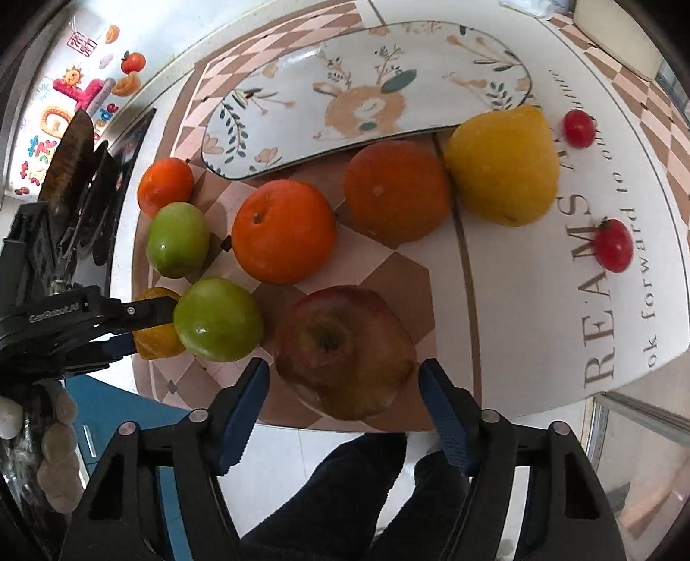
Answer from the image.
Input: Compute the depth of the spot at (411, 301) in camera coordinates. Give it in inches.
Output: 5.8
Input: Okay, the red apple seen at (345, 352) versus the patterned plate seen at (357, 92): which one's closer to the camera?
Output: red apple
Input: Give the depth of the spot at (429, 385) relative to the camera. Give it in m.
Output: 0.095
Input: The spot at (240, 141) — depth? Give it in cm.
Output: 19.7
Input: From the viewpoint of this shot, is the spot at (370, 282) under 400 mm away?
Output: yes
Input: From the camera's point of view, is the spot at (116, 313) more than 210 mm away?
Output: no
